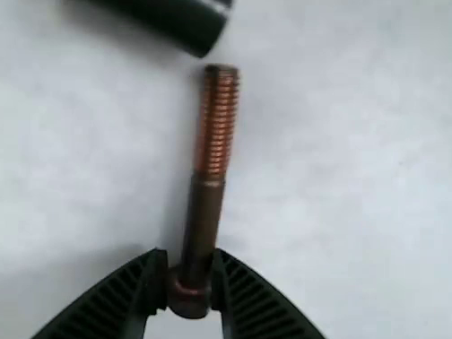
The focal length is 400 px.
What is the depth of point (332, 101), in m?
0.117
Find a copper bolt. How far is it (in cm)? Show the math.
Position in the image: (208, 169)
Edge pixels: (184, 318), (220, 65)
Size in pixels = sqrt((220 - 184)^2 + (318 - 65)^2) = 256 px
Physical size ≈ 7.8 cm
Depth = focal length * physical size / size in pixels = 400 * 7.8 / 256 = 12.2 cm
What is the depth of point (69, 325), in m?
0.096
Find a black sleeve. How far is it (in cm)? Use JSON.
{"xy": [162, 10], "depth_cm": 8.4}
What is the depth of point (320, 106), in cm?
11.7
